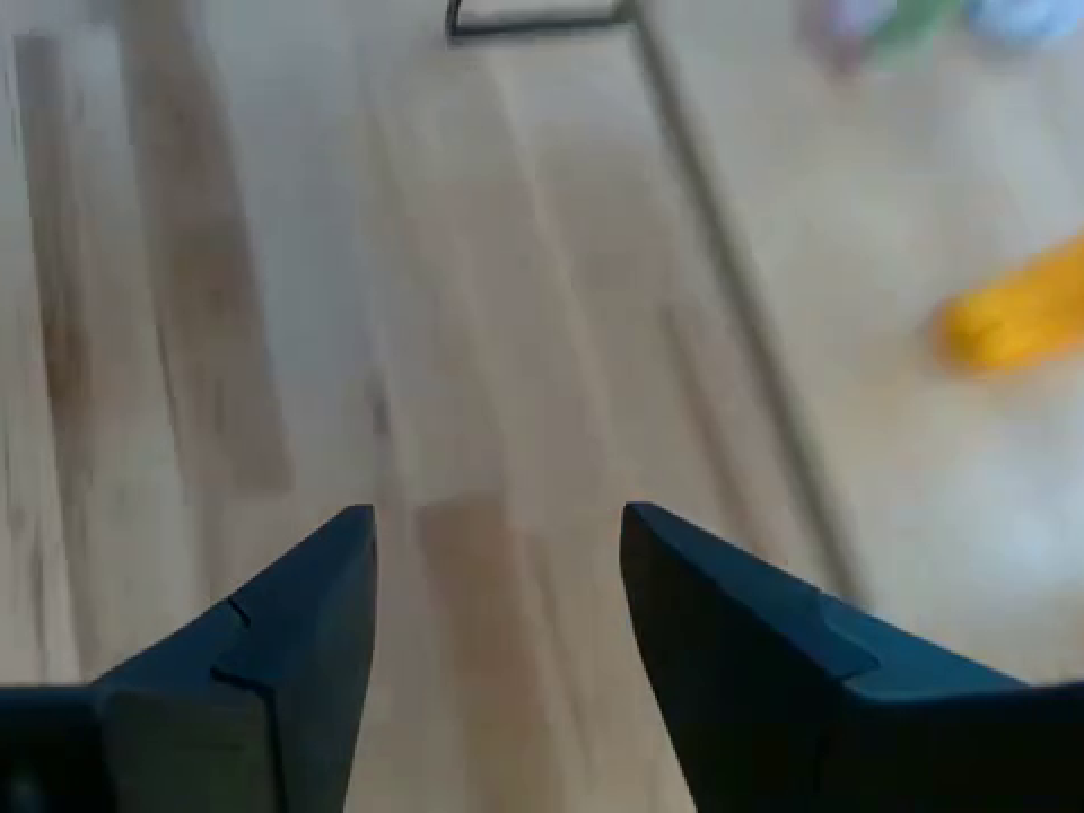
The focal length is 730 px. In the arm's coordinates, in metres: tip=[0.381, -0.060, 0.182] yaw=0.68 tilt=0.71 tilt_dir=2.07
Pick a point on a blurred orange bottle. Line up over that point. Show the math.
Blurred orange bottle: pixel (1048, 306)
Going straight down, the gripper lands at: (396, 612)
Offset right in the picture ≈ 0.153 m
Offset up in the picture ≈ 0.068 m
Picture right, in the arm's axes = (cos(yaw), sin(yaw)) = (cos(0.68), sin(0.68)) = (0.778, 0.629)
Picture up, in the arm's axes = (-sin(yaw), cos(yaw)) = (-0.629, 0.778)
Move = offset right * picture right + offset up * picture up = 0.153 * (0.778, 0.629) + 0.068 * (-0.629, 0.778) = (0.076, 0.149) m
Target = tip + move = (0.381, -0.060) + (0.076, 0.149) = (0.457, 0.089) m
Distance to move = sqrt(0.076^2 + 0.149^2) = 0.167 m
Already lined up (within 0.02 m)? 0.167 >= 0.02, so no
